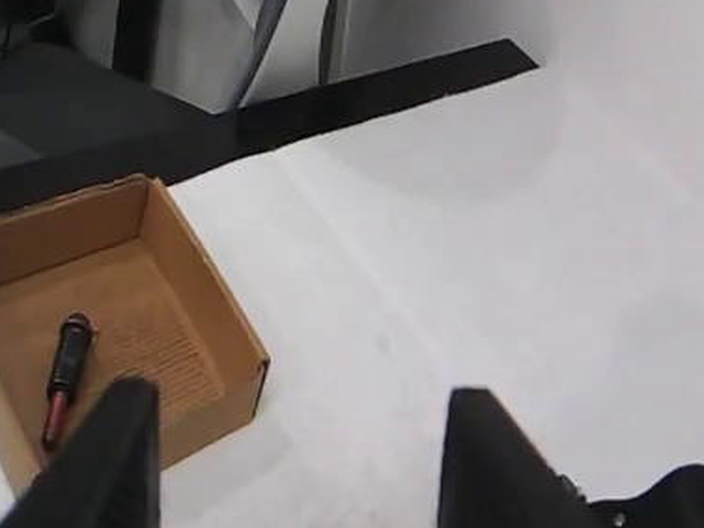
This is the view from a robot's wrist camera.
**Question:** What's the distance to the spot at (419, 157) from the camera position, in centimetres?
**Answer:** 68.4 centimetres.

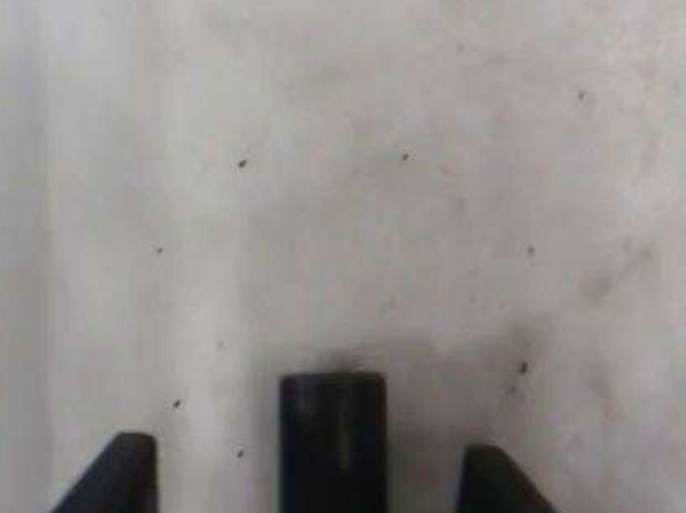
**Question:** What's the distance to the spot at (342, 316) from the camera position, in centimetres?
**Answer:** 12.4 centimetres.

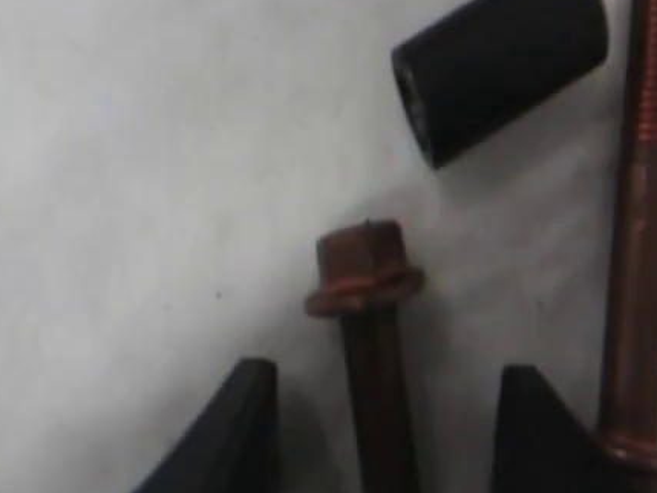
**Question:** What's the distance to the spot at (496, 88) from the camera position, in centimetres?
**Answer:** 9.4 centimetres.

